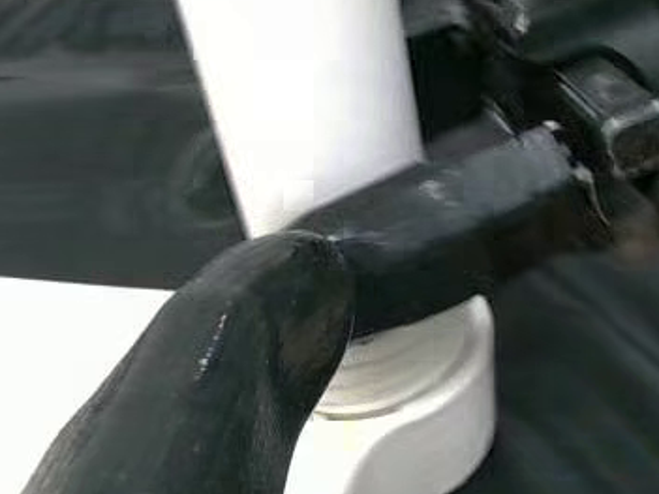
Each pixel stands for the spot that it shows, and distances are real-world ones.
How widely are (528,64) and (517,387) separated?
0.093 m

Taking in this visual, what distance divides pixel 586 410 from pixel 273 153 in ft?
0.341

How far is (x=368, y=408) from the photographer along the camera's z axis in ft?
0.520

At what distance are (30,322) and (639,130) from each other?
177 mm

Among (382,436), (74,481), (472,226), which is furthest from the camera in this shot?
(382,436)

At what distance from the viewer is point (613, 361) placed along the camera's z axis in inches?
7.52

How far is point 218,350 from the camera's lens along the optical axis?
7.1cm

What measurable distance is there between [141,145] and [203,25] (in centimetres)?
20.0

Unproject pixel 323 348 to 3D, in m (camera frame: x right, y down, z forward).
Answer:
(0.000, 0.012, 0.097)

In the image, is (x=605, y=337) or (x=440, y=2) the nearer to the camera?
(x=440, y=2)

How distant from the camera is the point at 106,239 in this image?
27.3cm

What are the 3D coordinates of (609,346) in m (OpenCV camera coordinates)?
(0.073, 0.026, 0.195)

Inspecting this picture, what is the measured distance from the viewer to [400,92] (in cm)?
13.0

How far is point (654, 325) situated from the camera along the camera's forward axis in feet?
0.646

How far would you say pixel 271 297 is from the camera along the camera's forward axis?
8.3 centimetres

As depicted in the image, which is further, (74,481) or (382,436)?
(382,436)

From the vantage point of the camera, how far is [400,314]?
120mm

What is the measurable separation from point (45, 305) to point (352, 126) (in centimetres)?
14.1

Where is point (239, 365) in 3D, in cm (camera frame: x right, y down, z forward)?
(-0.8, 1.0, 7.1)

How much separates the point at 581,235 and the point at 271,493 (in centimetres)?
7.2

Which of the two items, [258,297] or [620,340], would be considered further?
[620,340]

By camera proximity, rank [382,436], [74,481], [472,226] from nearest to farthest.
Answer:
[74,481], [472,226], [382,436]

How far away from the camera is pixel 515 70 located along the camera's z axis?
135 mm
